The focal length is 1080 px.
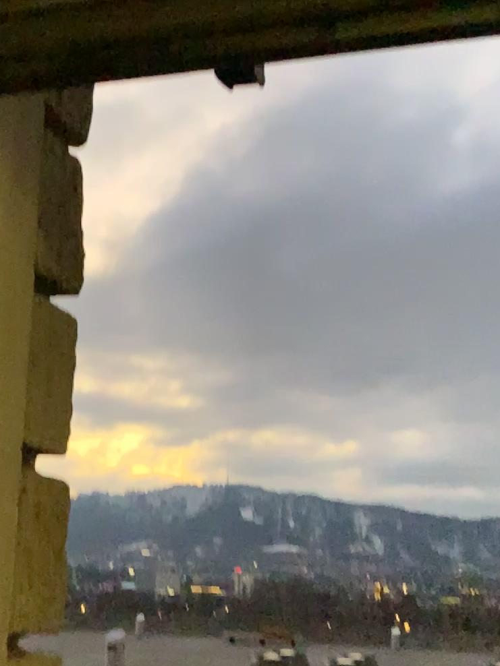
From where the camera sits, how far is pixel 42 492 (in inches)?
121

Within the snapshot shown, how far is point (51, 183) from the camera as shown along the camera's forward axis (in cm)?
319

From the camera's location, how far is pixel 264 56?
2486 millimetres

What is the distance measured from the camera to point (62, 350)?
128 inches

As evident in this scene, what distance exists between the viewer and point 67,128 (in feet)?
10.6

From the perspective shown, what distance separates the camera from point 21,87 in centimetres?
267

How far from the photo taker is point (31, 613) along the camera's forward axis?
9.66 ft

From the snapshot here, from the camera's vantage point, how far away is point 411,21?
2.31 meters
